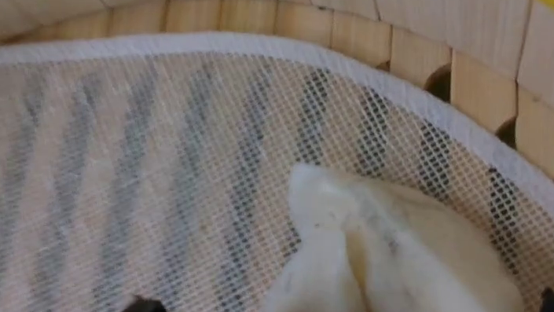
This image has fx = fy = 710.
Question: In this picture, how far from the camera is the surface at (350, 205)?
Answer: 13.8 centimetres

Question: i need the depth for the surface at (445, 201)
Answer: 14.2 centimetres

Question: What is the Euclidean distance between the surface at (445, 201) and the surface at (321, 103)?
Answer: 3.5 centimetres

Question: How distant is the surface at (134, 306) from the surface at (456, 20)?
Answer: 8.2 centimetres

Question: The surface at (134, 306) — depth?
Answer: 11.3 centimetres

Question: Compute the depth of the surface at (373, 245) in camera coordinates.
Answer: 13.4 centimetres

